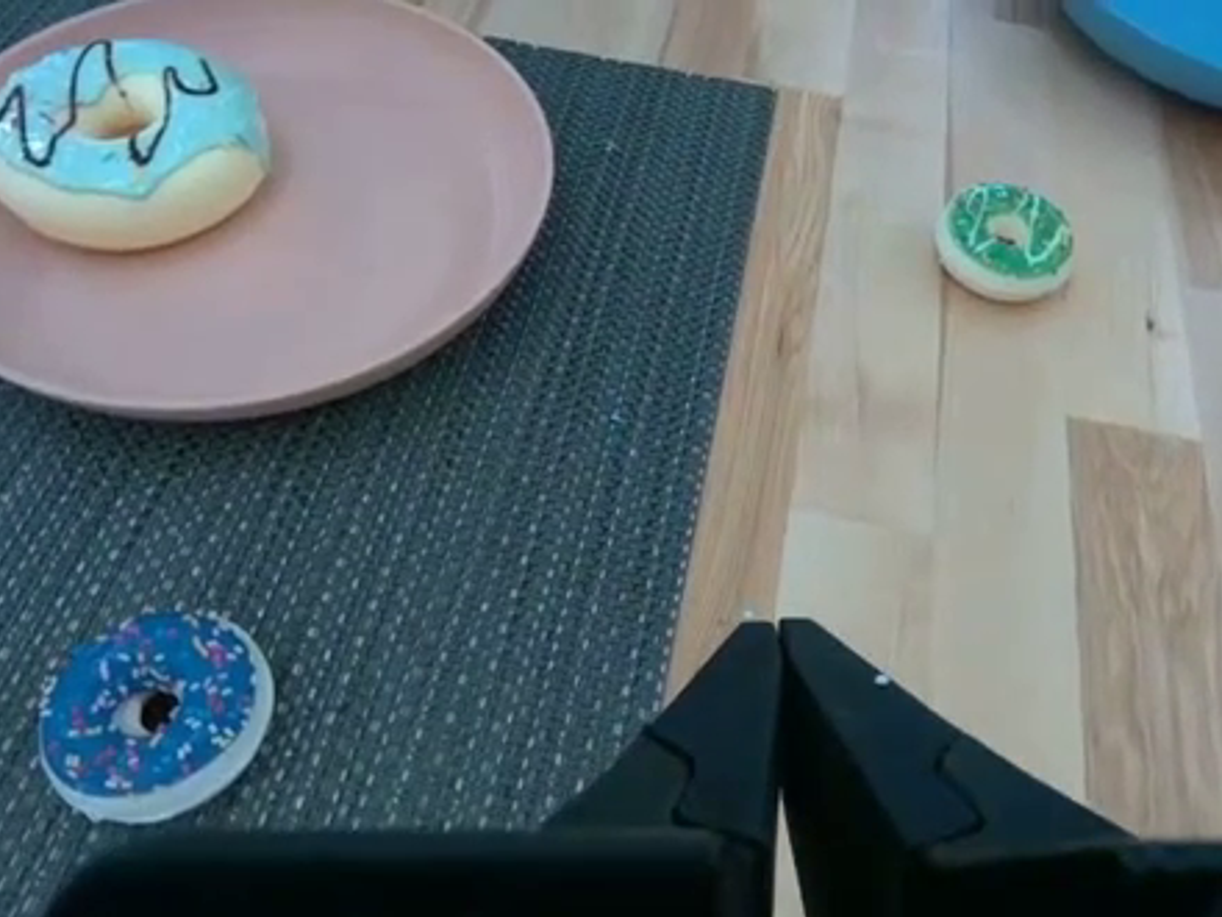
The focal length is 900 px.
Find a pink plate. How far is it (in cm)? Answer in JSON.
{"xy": [254, 320], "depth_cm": 27.7}
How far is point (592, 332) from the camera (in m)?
0.296
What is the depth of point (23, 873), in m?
0.200
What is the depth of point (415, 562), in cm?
24.9
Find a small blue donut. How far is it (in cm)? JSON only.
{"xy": [148, 704], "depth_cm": 20.9}
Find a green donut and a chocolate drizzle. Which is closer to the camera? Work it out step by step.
Green donut: pixel (1001, 212), depth ≈ 32.0 cm
Chocolate drizzle: pixel (179, 84), depth ≈ 28.5 cm
Depths: 28.5 < 32.0
Closer: chocolate drizzle
